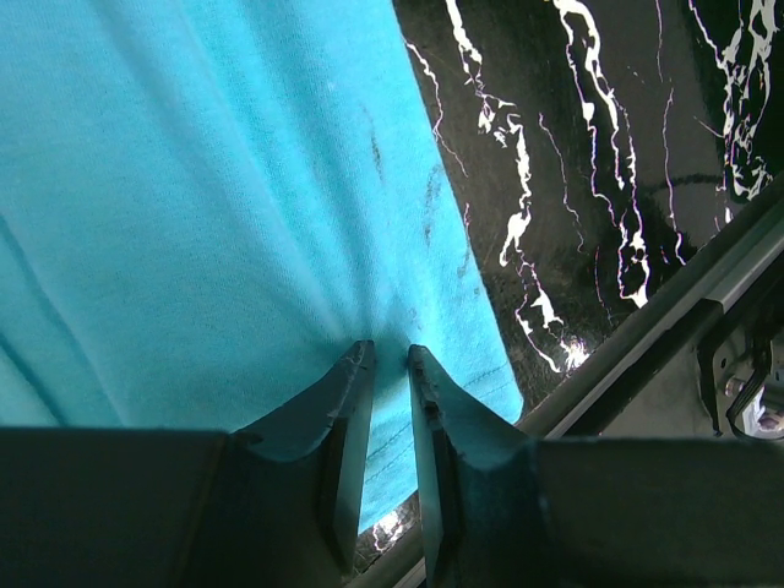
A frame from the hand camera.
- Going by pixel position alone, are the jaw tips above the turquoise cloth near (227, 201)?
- No
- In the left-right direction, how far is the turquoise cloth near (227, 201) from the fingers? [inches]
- Left 1.6 in
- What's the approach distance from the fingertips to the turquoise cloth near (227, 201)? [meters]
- Approximately 0.014 m
